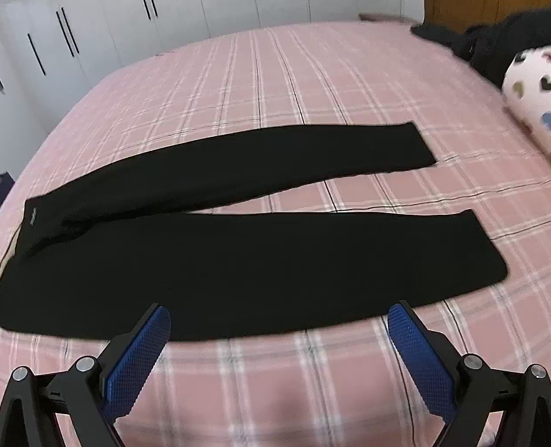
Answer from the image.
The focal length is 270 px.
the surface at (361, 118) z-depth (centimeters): 48.6
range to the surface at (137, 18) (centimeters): 140.0
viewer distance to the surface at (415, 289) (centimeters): 26.8
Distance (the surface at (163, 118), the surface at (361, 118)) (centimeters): 45.7
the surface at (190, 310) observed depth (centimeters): 28.7
